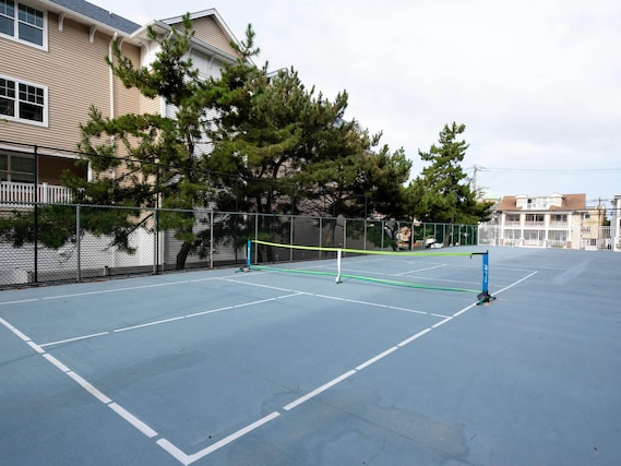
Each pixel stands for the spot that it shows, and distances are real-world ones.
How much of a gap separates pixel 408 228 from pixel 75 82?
818 inches

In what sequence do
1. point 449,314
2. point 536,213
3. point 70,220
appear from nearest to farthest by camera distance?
point 449,314 → point 70,220 → point 536,213

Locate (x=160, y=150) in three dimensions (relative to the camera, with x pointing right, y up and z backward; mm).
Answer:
(-5313, 2952, -12850)

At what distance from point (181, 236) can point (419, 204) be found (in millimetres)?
19474

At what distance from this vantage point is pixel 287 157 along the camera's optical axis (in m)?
17.3

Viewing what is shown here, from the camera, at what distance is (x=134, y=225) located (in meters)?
12.0

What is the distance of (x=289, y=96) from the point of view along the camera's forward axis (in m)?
16.4

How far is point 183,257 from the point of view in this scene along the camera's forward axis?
13.2 meters

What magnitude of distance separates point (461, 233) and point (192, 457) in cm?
3313

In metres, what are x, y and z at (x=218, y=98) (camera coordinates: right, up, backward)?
(-3.34, 4.90, -13.19)

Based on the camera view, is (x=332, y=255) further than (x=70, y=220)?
Yes

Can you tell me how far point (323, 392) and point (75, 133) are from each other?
16.9 meters

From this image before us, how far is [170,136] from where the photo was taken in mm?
12727

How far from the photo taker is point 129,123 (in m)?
12.6

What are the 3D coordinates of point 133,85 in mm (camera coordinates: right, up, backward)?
(-6451, 5379, -13188)

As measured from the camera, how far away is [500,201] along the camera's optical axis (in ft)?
187

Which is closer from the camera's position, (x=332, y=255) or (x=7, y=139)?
(x=7, y=139)

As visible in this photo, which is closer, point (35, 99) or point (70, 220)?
point (70, 220)

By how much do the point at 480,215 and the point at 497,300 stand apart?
2987 centimetres

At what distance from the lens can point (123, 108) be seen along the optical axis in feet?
55.8

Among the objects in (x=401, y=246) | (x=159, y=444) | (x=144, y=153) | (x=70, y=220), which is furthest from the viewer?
(x=401, y=246)

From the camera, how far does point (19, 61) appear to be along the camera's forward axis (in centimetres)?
1390

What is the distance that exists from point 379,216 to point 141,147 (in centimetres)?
1641
